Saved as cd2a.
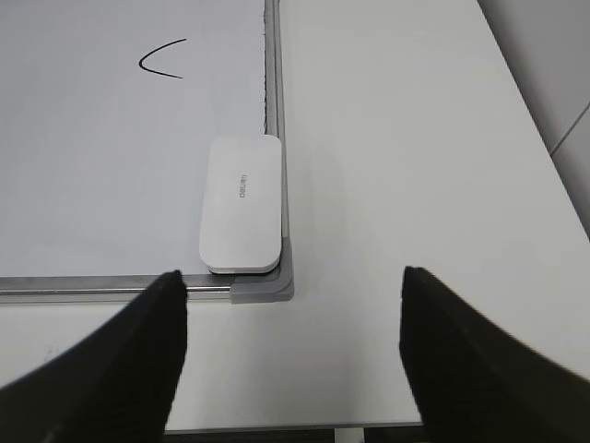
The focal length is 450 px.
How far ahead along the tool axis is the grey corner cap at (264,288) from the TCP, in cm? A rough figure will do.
approx. 17 cm
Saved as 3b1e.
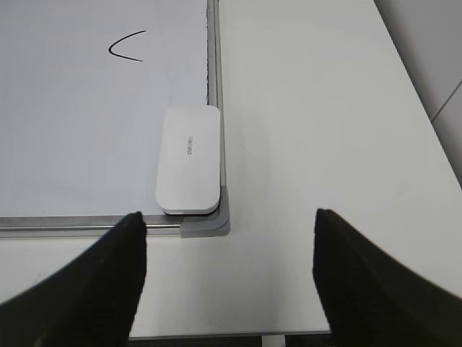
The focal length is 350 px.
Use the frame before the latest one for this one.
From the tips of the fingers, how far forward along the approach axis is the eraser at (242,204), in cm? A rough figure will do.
approx. 22 cm
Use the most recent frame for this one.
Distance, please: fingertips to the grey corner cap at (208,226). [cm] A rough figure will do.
approx. 21 cm
